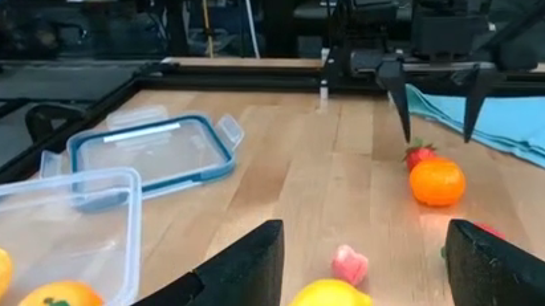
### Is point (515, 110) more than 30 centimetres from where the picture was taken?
Yes

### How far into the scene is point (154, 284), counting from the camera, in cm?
Close to 35.1 centimetres.

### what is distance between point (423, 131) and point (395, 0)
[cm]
Straight line: 17.9 centimetres.

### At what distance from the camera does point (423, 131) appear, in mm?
547 millimetres from the camera.

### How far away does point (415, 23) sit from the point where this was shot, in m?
Around 0.396 metres.

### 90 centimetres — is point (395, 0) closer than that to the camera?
Yes

